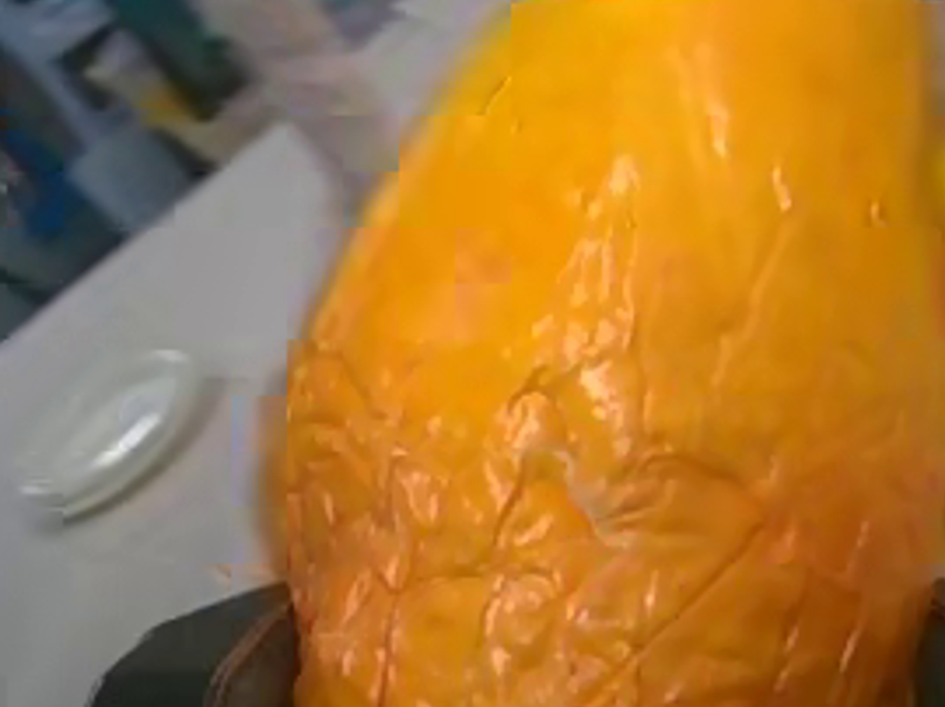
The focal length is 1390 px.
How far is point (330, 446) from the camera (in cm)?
8.5
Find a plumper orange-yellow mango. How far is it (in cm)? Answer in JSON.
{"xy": [617, 474], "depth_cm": 7.6}
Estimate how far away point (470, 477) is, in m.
0.078
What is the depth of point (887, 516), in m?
0.083
